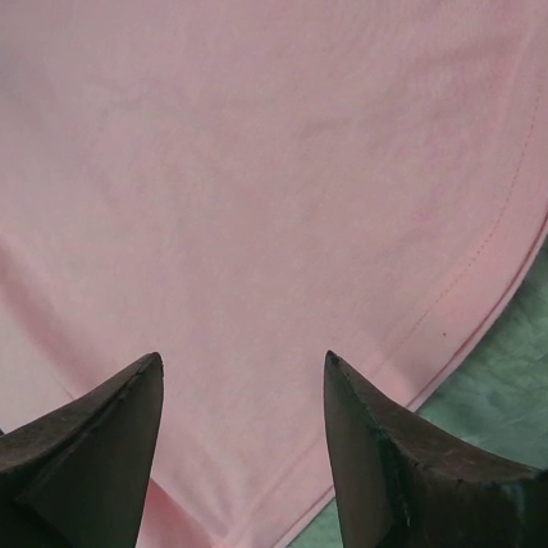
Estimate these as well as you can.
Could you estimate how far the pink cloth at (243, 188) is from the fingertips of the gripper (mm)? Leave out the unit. 94
